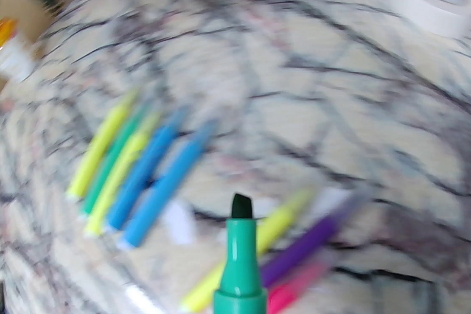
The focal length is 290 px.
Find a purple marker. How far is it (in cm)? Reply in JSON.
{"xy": [329, 224], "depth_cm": 17.1}
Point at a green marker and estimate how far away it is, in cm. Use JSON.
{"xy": [240, 297], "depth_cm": 6.3}
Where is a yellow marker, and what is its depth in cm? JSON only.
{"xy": [78, 186], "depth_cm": 22.9}
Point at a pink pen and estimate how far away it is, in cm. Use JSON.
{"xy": [290, 290], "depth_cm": 16.5}
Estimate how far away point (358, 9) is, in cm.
22.7
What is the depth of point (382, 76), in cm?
20.2
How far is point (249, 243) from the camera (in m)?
0.067
